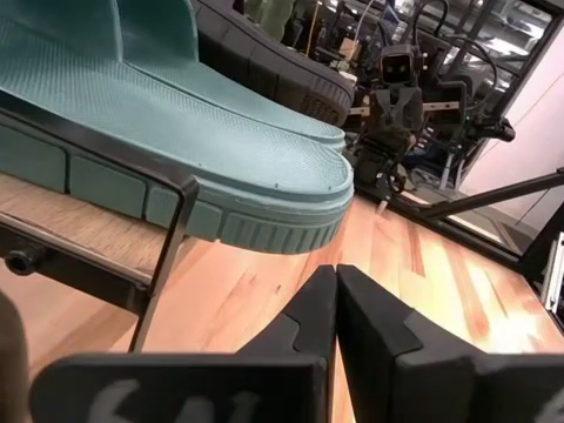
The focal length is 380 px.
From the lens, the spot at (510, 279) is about 67 cm away.
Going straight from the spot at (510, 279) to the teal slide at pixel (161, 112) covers 71 cm.
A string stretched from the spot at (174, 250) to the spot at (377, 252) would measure 48 cm.
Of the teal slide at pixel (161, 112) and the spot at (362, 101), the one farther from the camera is the spot at (362, 101).
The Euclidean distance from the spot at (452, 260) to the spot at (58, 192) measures 63 cm.
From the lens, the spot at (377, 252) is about 55 cm away.
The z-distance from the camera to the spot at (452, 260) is 63 cm.
